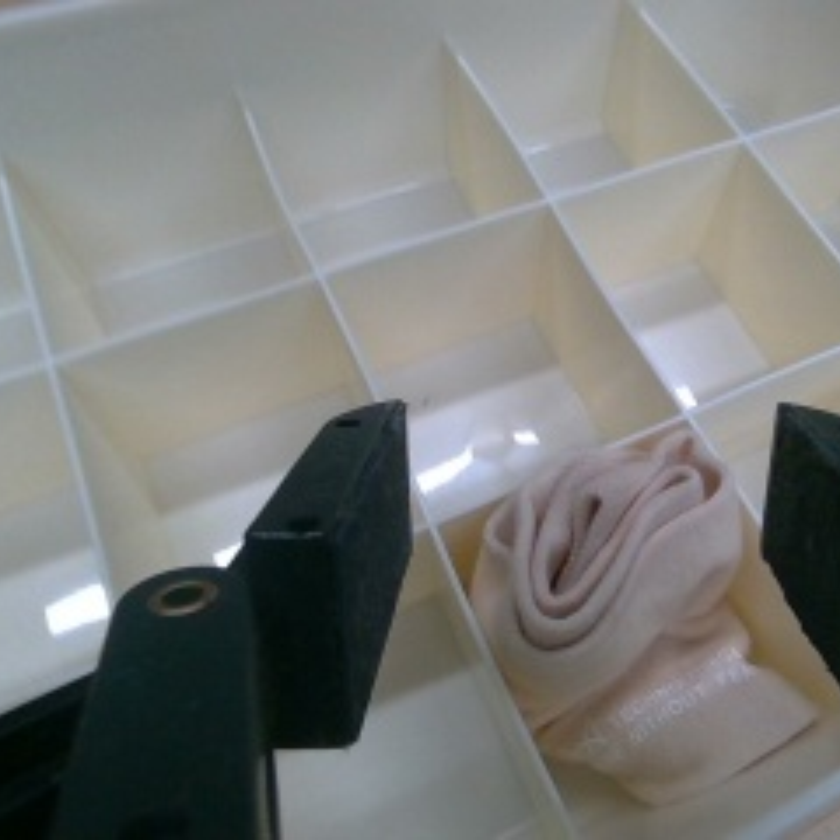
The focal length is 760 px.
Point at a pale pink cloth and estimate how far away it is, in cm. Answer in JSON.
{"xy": [614, 540], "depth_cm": 13.2}
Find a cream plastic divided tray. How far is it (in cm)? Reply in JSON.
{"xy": [169, 225], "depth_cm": 21.3}
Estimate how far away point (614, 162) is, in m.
0.251
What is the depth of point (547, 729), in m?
0.151
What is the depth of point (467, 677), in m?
0.176
